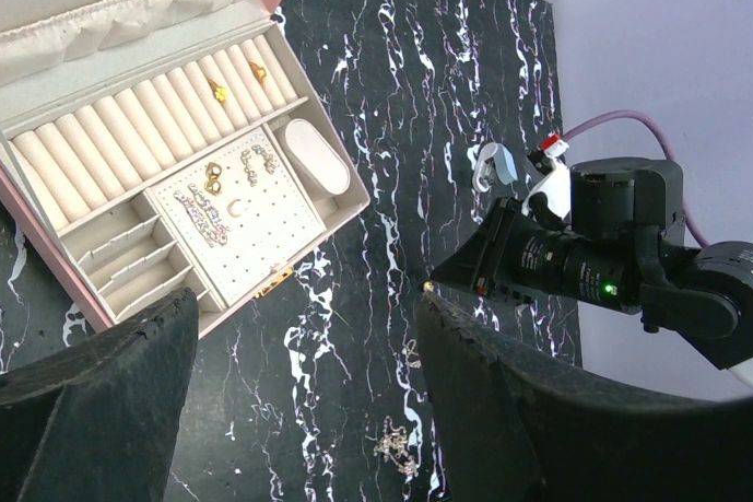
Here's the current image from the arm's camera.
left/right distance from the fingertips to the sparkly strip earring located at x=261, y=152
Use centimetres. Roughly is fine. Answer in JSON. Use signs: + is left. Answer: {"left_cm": 4}
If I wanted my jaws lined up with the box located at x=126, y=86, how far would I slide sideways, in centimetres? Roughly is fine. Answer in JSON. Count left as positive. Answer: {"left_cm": 12}
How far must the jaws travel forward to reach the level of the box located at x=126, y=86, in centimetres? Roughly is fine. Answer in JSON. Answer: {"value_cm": 20}
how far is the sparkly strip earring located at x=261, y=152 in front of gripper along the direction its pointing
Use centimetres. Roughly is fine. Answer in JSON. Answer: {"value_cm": 20}
